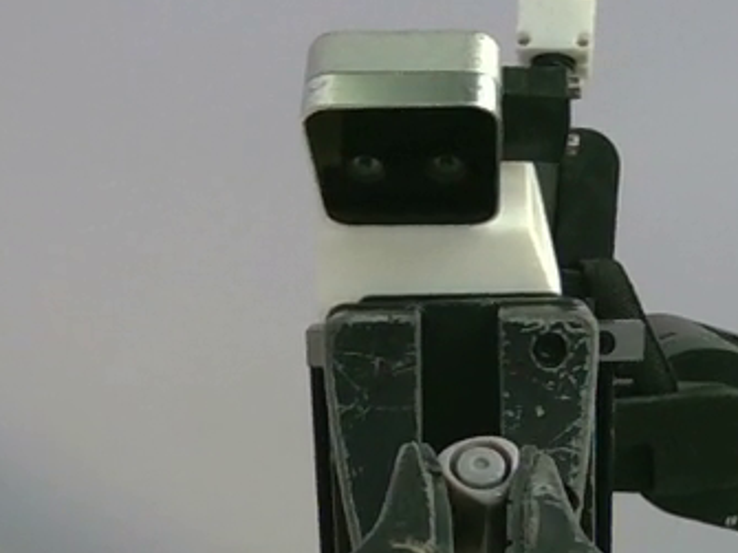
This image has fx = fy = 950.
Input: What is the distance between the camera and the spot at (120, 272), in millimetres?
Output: 743 mm.
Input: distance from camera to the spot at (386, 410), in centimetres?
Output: 20.5 cm.
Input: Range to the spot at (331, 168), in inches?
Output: 8.5 in.
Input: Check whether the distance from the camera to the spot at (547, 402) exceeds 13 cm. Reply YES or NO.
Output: YES.
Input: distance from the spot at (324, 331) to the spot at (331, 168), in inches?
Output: 1.4 in.
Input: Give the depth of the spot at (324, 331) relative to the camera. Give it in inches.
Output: 8.3 in.
